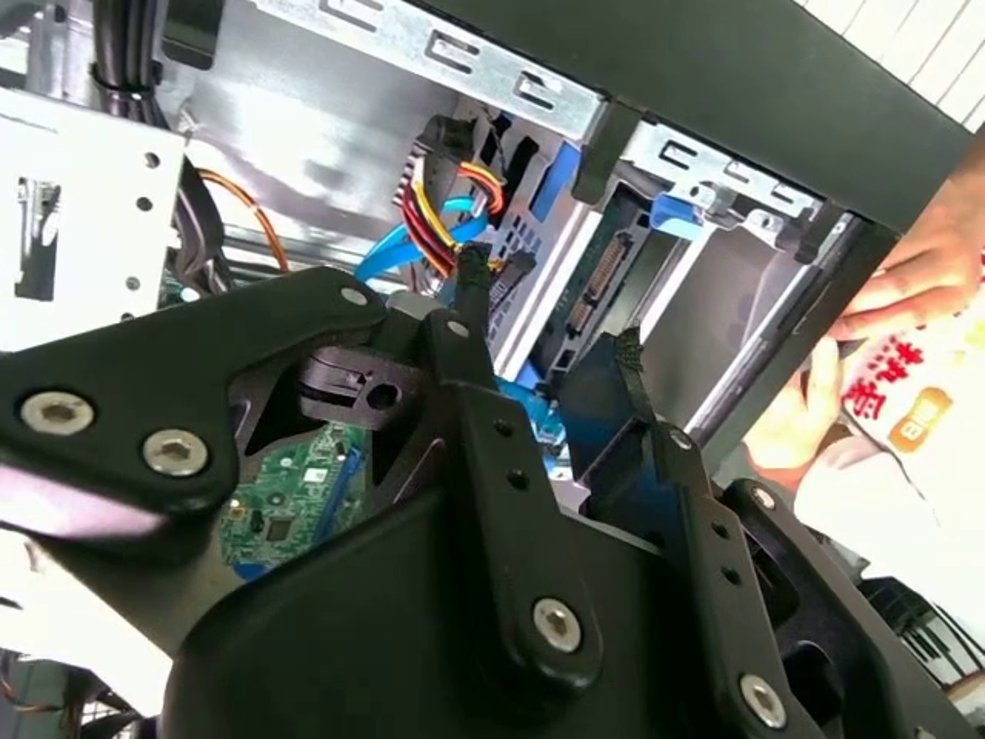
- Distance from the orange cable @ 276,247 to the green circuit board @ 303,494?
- About 189 millimeters apart.
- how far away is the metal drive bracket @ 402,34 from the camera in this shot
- Estimated at 122 millimeters.
